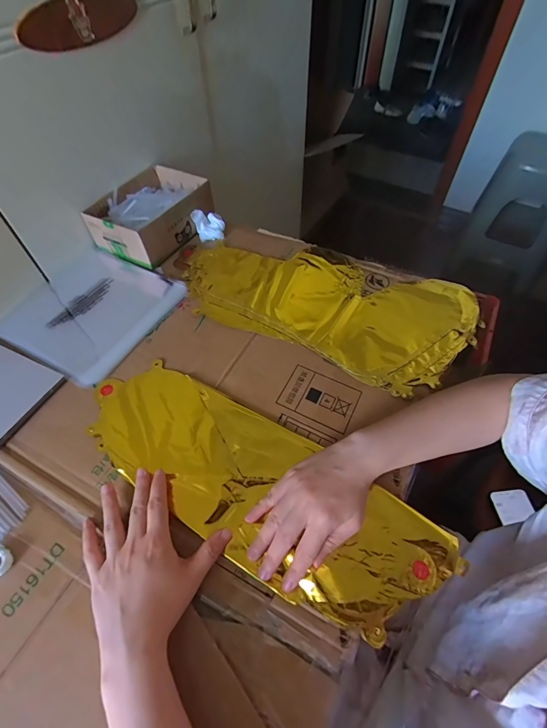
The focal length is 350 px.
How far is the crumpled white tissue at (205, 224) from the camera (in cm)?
61.3
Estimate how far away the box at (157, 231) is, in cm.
62.0
